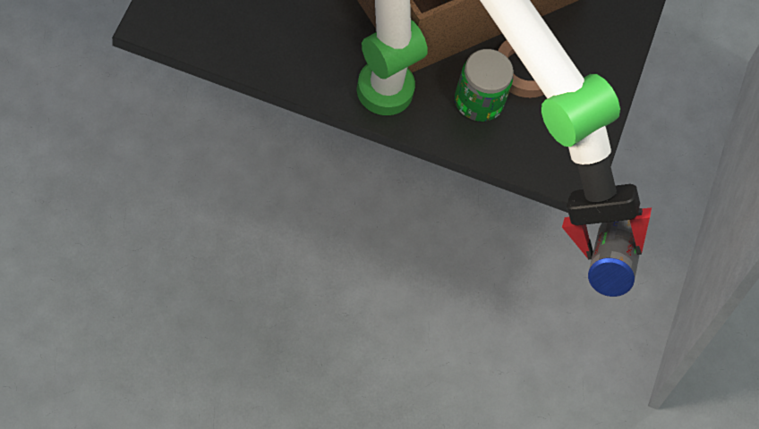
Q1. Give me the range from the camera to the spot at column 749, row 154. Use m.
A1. 3.13 metres.

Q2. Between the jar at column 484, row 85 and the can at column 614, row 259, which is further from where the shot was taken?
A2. The jar.

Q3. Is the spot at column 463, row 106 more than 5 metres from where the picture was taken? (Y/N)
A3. N.

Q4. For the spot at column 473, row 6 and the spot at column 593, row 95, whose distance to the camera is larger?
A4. The spot at column 473, row 6.

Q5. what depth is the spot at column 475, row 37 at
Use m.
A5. 2.80 metres.

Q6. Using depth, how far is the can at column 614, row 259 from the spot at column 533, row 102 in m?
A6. 0.57 metres.

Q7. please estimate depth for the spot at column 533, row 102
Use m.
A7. 2.79 metres.

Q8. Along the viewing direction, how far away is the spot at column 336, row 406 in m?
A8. 3.16 metres.

